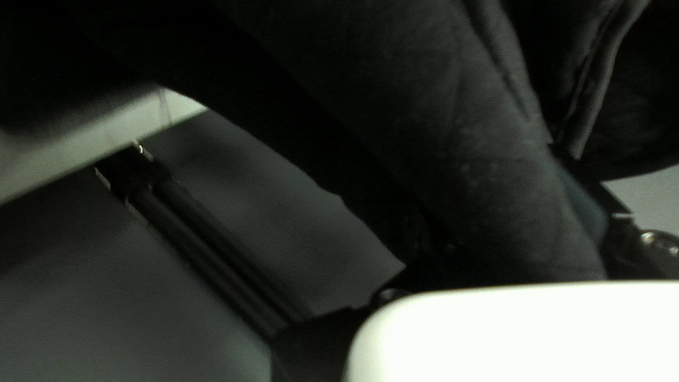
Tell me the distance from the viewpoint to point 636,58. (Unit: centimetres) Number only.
17.7
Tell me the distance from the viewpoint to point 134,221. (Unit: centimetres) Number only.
37.6
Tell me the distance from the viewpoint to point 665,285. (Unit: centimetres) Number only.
8.7
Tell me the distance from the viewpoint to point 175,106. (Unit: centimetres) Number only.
40.3
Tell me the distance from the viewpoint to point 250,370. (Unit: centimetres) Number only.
32.7
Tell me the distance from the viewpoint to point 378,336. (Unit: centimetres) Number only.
7.6
